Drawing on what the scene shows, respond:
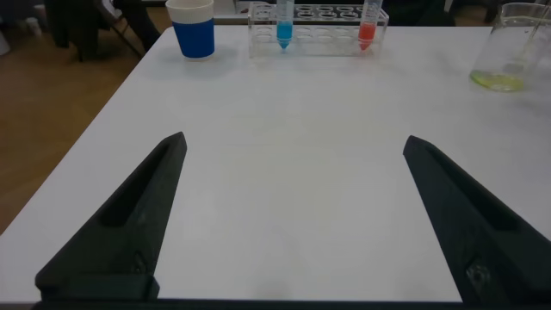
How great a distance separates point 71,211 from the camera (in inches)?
10.41

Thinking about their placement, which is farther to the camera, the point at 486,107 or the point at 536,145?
the point at 486,107

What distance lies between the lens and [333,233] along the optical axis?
24.8 cm

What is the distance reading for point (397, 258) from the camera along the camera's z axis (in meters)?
0.231

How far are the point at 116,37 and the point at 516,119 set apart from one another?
112.19 inches

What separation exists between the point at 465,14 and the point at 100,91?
11.404 feet

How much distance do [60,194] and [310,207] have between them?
0.252 metres

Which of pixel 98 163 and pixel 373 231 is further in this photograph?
pixel 98 163

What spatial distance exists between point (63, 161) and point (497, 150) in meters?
0.506

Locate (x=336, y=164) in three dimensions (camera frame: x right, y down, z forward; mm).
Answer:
(74, 11, 310)

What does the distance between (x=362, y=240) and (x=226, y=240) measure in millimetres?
119

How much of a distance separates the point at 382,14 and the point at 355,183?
0.344 meters

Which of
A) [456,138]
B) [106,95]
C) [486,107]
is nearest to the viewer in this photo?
[456,138]

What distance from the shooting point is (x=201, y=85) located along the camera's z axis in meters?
0.432

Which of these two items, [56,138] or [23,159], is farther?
[56,138]

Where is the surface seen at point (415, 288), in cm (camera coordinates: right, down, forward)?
(11.3, 10.4, 21.4)

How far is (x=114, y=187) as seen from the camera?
286mm

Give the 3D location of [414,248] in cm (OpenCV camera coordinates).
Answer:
(12.4, 8.2, 23.8)

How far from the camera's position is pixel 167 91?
1.375 ft

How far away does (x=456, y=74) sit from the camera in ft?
1.522

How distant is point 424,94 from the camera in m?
0.418

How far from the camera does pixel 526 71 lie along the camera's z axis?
0.396 meters

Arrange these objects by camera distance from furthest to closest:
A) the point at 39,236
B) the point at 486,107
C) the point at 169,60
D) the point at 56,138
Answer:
1. the point at 56,138
2. the point at 169,60
3. the point at 486,107
4. the point at 39,236
